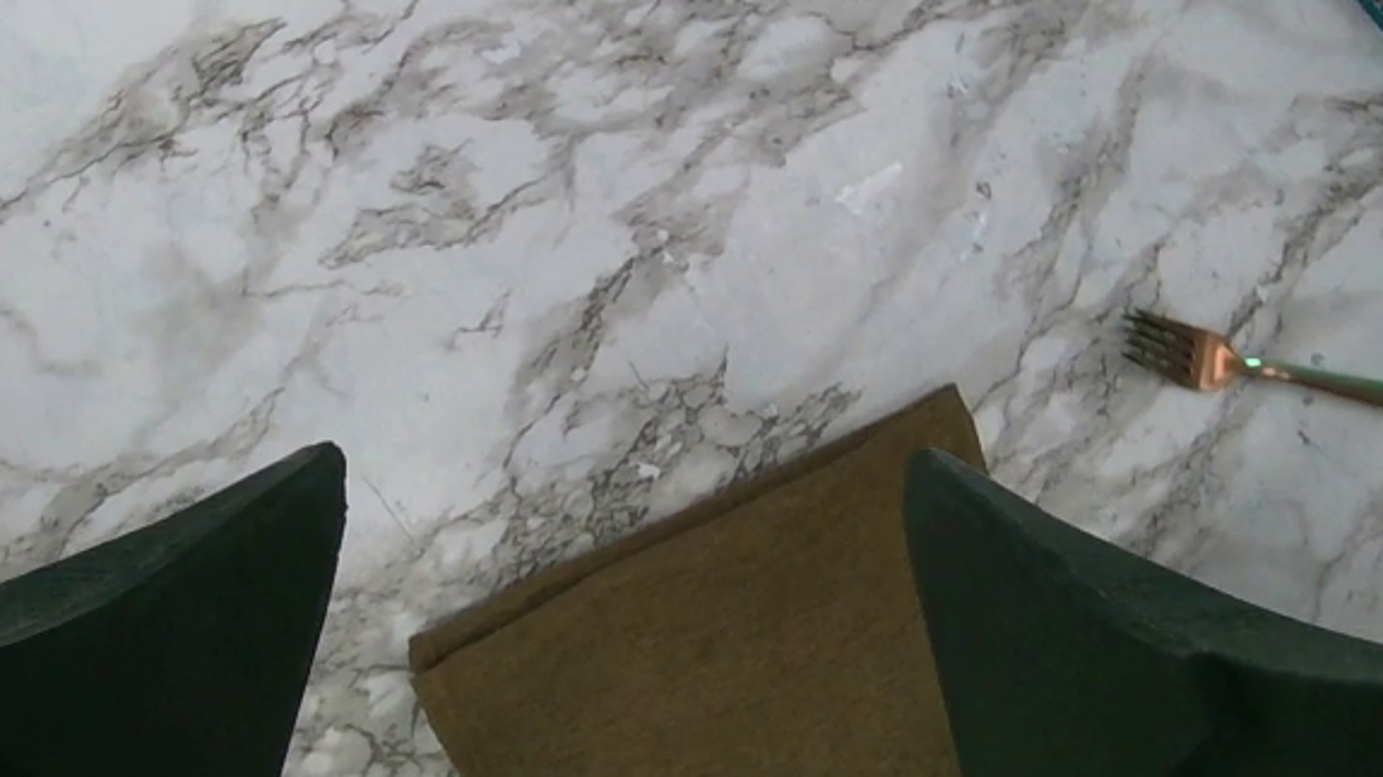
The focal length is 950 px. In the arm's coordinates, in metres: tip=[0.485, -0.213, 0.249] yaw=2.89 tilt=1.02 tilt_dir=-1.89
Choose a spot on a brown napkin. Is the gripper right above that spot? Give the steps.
Brown napkin: at (691, 722)
Where the gripper would land: (588, 478)
Gap right in the picture ~ 0.039 m
Gap up in the picture ~ -0.093 m
Picture right, in the arm's axes = (cos(yaw), sin(yaw)) = (cos(2.89), sin(2.89)) = (-0.969, 0.249)
Picture up, in the arm's axes = (-sin(yaw), cos(yaw)) = (-0.249, -0.969)
Move = gap right * picture right + gap up * picture up = 0.039 * (-0.969, 0.249) + (-0.093) * (-0.249, -0.969) = (-0.015, 0.100) m
Target = tip + move = (0.485, -0.213) + (-0.015, 0.100) = (0.470, -0.113) m
Length of the move = sqrt((-0.015)**2 + 0.100**2) = 0.101 m
Lined up (within 0.02 m)? 0.101 >= 0.02, so no
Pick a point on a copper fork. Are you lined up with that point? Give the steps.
Copper fork: at (1194, 357)
Where the gripper would land: (588, 478)
Gap right in the picture ~ 0.256 m
Gap up in the picture ~ 0.050 m
Picture right, in the arm's axes = (cos(yaw), sin(yaw)) = (cos(2.89), sin(2.89)) = (-0.969, 0.249)
Picture up, in the arm's axes = (-sin(yaw), cos(yaw)) = (-0.249, -0.969)
Move = gap right * picture right + gap up * picture up = 0.256 * (-0.969, 0.249) + 0.050 * (-0.249, -0.969) = (-0.261, 0.015) m
Target = tip + move = (0.485, -0.213) + (-0.261, 0.015) = (0.224, -0.198) m
Length of the move = sqrt((-0.261)**2 + 0.015**2) = 0.261 m
Lined up (within 0.02 m)? 0.261 >= 0.02, so no
